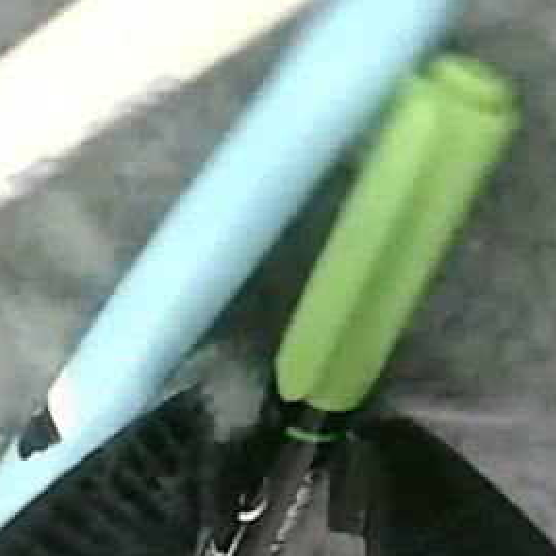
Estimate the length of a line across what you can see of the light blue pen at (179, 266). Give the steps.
Actual size ≈ 1.2 cm
Opposite edges: (149, 242), (227, 304)
Size in the image = √((227 - 149)² + (304 - 242)²) = 100 px
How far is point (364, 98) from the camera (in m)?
0.10
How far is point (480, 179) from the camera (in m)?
0.10
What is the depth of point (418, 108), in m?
0.10
